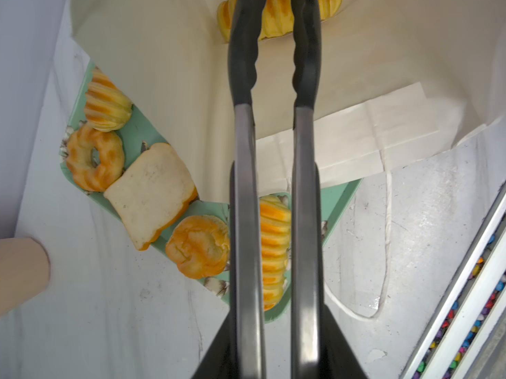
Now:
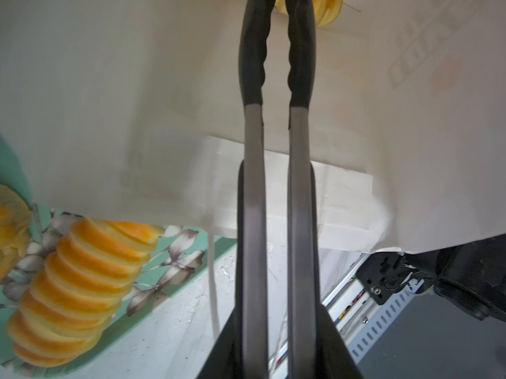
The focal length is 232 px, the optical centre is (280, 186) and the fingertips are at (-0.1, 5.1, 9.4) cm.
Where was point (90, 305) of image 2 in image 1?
[267, 267]
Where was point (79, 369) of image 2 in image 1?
[277, 318]
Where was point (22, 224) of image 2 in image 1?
[224, 231]
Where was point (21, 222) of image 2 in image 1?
[224, 230]
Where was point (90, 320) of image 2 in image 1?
[270, 277]
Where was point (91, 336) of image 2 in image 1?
[275, 289]
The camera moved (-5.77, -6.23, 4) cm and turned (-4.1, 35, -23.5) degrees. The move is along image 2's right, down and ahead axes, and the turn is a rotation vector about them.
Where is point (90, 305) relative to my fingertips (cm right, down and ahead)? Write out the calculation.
Match in image 1: (267, 267)
Lens distortion: small
With the camera's turn undone = (267, 267) rotated by (4.1, -35, 23.5) degrees = (62, 221)
Parallax in y = 221 − 305 = -84 px
Pixels from centre = 221 − 186 = 35 px
Depth = (focal length × move down − pixels from centre × move ahead) ÷ parallax = (232 × (-6.23) − 35 × 4) ÷ (-84) = (-1445.36 − 140) ÷ (-84) = -1585.36 ÷ (-84) = 18.9 cm
Right of the camera ≈ -15.5 cm
Down from the camera ≈ 9.1 cm
From the fingertips = (right, down, depth) − fingertips = (-15.5, 9.1, 18.9) − (-0.1, 5.1, 9.4) = (-15.4, 4.0, 9.5) cm
Is that point where the fingertips would close? no
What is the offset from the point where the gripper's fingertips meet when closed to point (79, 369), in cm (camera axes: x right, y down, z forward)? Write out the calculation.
Match in image 1: (277, 318)
Lens distortion: small
With the camera's turn undone = (277, 318) rotated by (4.1, -35, 23.5) degrees = (49, 285)
Parallax in y = 285 − 369 = -84 px
Pixels from centre = 285 − 186 = 99 px
Depth = (focal length × move down − pixels from centre × move ahead) ÷ parallax = (232 × (-6.23) − 99 × 4) ÷ (-84) = (-1445.36 − 396) ÷ (-84) = -1841.36 ÷ (-84) = 21.9 cm
Right of the camera ≈ -19.1 cm
Down from the camera ≈ 16.2 cm
From the fingertips = (right, down, depth) − fingertips = (-19.1, 16.2, 21.9) − (-0.1, 5.1, 9.4) = (-19.0, 11.1, 12.5) cm
Is that point where the fingertips would close? no
